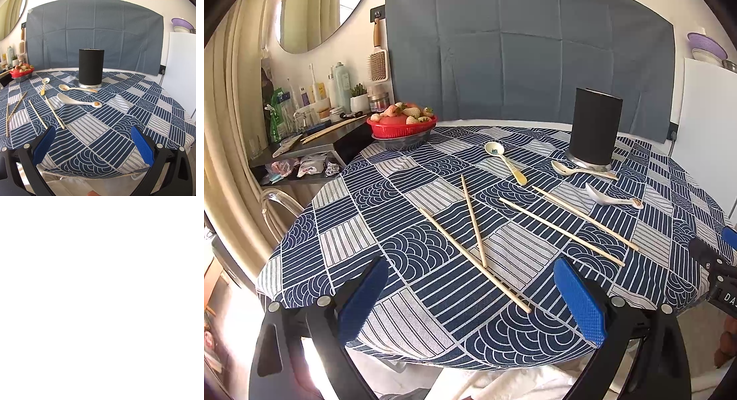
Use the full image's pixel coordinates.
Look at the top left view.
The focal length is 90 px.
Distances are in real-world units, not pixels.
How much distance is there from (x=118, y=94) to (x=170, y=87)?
2.067ft

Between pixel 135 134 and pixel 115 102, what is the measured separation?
212mm

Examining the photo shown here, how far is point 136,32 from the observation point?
529 mm

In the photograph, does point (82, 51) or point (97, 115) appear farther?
point (82, 51)

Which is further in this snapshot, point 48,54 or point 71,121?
point 48,54

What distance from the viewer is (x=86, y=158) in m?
0.141

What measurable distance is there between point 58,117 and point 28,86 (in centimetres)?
31.9

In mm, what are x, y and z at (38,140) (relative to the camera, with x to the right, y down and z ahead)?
(-56, 40, 69)

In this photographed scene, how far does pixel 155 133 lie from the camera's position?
19.8cm

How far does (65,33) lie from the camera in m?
0.519

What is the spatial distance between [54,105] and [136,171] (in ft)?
0.922

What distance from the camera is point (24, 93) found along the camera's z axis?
31.6cm

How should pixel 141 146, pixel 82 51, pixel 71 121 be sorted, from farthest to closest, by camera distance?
pixel 82 51, pixel 71 121, pixel 141 146

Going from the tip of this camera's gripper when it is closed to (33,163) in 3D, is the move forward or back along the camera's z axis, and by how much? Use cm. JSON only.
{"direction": "back", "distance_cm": 8.6}

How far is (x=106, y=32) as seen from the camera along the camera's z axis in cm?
54.0

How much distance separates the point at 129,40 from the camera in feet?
1.867

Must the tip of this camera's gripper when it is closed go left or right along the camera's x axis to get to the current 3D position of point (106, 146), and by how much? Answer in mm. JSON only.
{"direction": "right", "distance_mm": 25}

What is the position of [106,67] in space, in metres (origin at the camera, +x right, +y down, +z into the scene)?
(0.067, -0.231, 0.681)

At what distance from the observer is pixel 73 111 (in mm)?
251

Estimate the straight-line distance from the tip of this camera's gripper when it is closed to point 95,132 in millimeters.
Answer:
79

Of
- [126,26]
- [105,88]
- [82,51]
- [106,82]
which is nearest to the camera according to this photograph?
[82,51]

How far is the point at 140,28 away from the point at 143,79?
1.367 feet

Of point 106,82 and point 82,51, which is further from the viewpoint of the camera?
point 106,82

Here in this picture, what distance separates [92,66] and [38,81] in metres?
0.325

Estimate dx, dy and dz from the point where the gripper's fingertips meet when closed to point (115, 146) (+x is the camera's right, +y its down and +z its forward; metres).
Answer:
(0.044, 0.058, 0.041)

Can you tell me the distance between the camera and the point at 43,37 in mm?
511

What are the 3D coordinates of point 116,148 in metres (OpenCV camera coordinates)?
(0.039, 0.102, 0.164)
